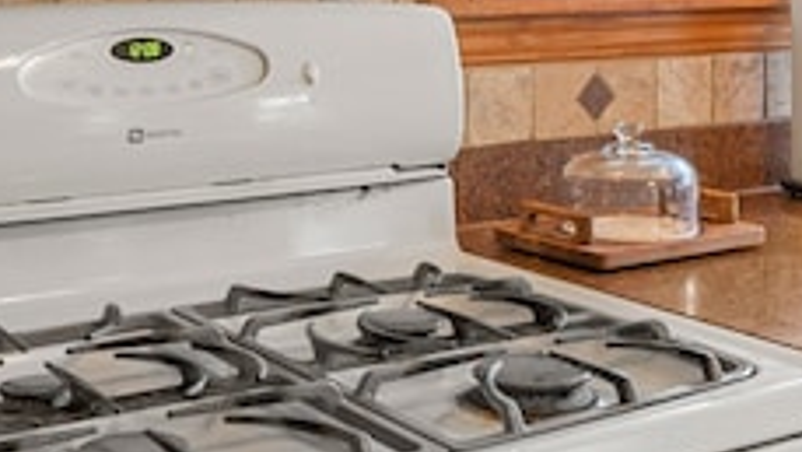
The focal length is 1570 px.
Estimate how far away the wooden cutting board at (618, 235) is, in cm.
178.5
